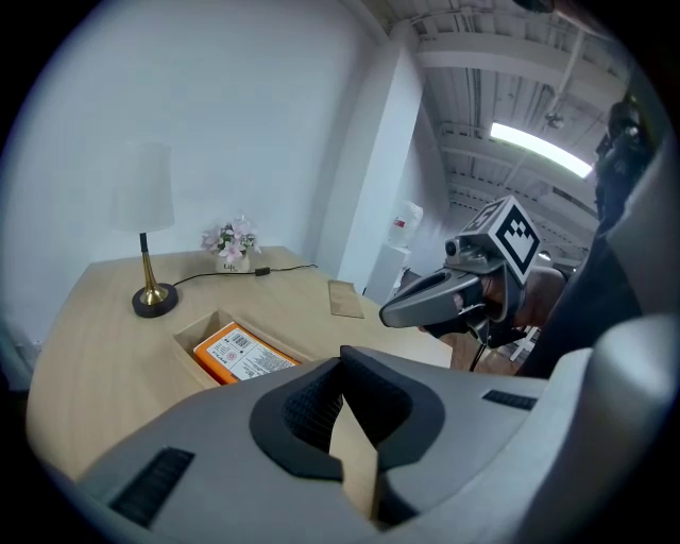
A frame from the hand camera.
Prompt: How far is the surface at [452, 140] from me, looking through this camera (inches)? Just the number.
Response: 88.1

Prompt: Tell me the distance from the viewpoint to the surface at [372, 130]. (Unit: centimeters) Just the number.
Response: 83.6

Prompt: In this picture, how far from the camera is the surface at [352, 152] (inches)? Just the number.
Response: 37.3

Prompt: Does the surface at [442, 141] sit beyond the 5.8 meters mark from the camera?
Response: No

